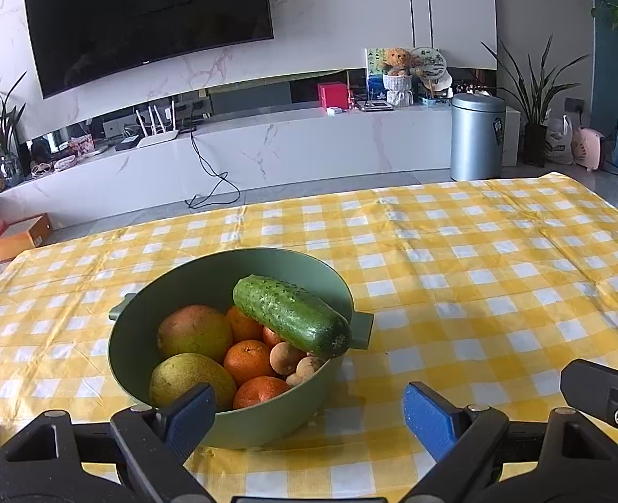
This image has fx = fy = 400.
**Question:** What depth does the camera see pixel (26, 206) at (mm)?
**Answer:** 1743

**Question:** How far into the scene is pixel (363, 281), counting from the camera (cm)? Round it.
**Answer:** 46

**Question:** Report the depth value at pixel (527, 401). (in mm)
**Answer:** 283

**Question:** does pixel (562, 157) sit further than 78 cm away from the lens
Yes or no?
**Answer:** yes

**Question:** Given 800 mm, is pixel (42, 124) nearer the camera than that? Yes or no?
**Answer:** no

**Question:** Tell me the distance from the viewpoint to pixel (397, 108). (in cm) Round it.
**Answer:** 180

